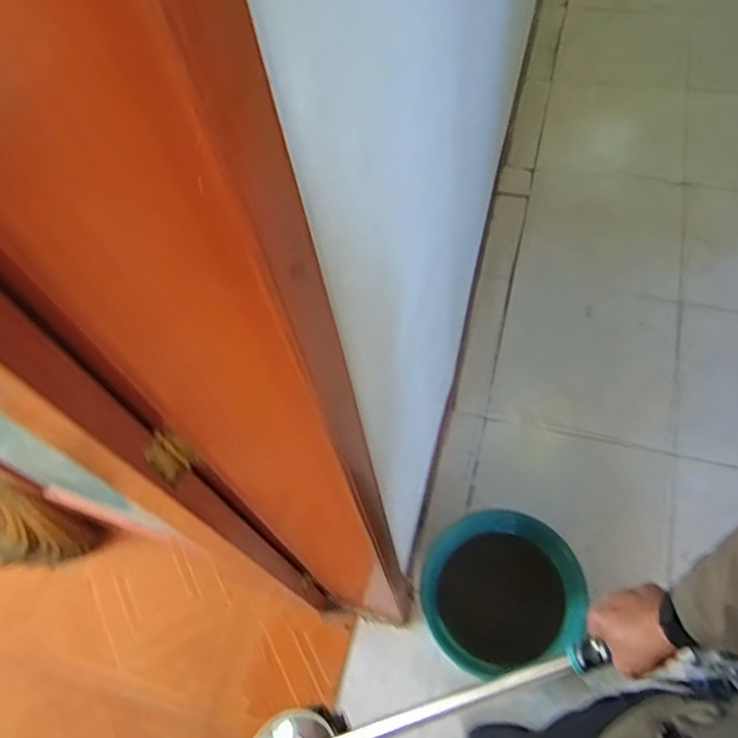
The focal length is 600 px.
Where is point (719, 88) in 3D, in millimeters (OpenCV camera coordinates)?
(1194, -956, 2045)

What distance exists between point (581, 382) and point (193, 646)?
1255 mm

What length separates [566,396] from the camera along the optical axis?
170.9cm

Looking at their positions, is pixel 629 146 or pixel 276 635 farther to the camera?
pixel 629 146

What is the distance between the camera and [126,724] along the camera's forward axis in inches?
55.00

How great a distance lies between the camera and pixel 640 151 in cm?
204.1

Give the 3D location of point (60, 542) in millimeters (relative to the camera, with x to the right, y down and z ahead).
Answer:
(-799, 449, 1550)

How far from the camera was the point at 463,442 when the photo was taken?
5.277 feet

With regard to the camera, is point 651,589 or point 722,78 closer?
point 651,589

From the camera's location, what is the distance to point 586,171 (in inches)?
80.46

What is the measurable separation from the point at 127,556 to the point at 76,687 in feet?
1.03

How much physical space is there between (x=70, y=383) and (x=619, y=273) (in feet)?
5.74

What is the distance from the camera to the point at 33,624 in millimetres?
1508

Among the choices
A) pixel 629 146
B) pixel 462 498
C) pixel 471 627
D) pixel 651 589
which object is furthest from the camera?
pixel 629 146

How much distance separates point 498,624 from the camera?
1.39 meters

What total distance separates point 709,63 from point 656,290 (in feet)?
2.92

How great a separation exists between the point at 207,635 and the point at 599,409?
120.9 centimetres

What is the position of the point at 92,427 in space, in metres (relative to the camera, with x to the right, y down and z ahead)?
(-0.233, 0.049, 0.506)

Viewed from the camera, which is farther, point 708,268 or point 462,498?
point 708,268

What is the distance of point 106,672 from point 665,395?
65.00 inches

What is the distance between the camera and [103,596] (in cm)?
152.3

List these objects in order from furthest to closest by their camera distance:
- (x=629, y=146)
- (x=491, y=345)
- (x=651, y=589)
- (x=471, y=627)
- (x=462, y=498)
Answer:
(x=629, y=146), (x=491, y=345), (x=462, y=498), (x=471, y=627), (x=651, y=589)

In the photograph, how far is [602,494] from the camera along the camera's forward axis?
5.112 ft
